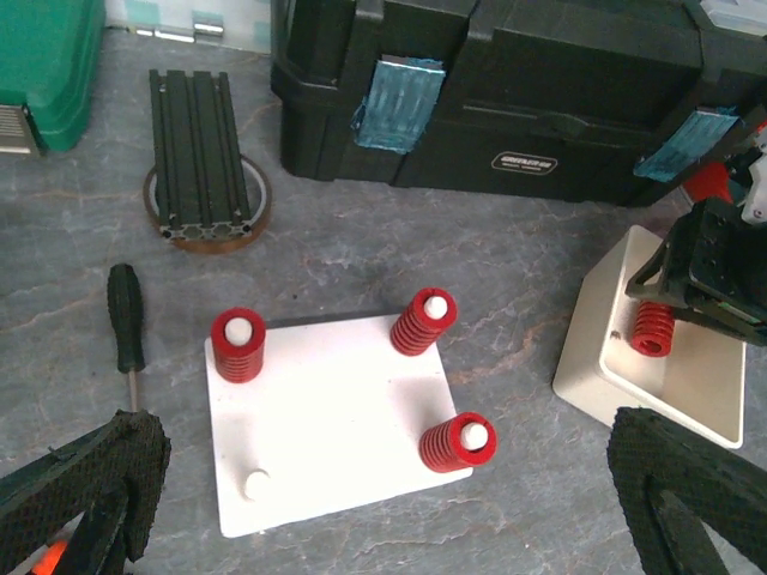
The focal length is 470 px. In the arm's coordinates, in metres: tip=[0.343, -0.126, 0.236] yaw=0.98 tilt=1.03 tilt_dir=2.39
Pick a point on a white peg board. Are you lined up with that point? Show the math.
White peg board: pixel (325, 419)
Going straight down, the gripper lands at: (324, 553)
Offset right in the picture ≈ -0.008 m
Offset up in the picture ≈ 0.074 m
Picture right, in the arm's axes = (cos(yaw), sin(yaw)) = (cos(0.98), sin(0.98)) = (0.557, 0.830)
Picture up, in the arm's axes = (-sin(yaw), cos(yaw)) = (-0.830, 0.557)
Move = offset right · picture right + offset up · picture up = -0.008 · (0.557, 0.830) + 0.074 · (-0.830, 0.557) = (-0.066, 0.035) m
Goal = tip + move = (0.343, -0.126) + (-0.066, 0.035) = (0.277, -0.091) m
Length of the move = √((-0.066)² + 0.035²) = 0.075 m
Lined up (within 0.02 m)? 0.075 ≥ 0.02, so no
